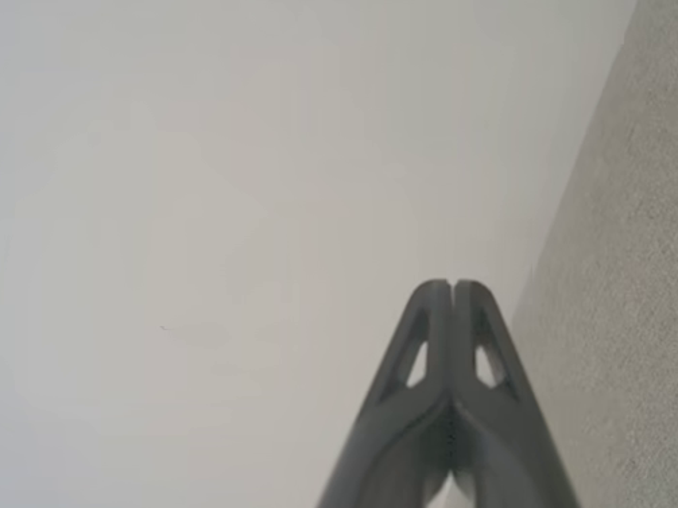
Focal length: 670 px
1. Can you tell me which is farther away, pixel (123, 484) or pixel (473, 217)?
pixel (123, 484)
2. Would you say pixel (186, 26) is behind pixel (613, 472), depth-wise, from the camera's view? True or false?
true
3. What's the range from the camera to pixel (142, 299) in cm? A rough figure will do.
71
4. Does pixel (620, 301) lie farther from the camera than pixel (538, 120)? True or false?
false
